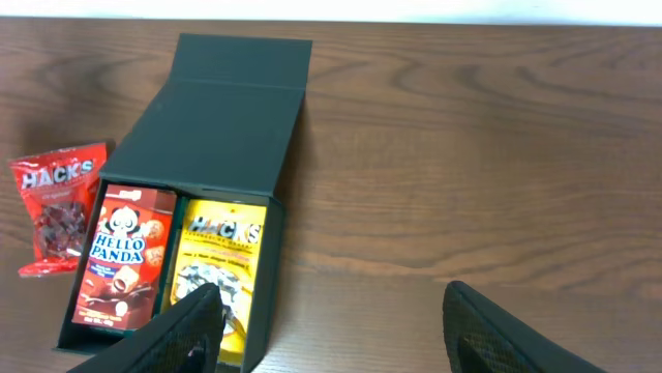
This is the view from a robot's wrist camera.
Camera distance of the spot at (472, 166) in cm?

About 42.3 cm

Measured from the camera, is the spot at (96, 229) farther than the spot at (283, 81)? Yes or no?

No

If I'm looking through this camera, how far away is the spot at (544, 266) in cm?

About 39.1 cm

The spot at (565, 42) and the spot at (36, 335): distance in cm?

About 78.5 cm

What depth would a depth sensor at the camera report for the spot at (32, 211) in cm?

About 42.2 cm

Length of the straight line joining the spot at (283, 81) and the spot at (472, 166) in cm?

About 27.4 cm

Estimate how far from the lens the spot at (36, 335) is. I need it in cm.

About 41.5 cm

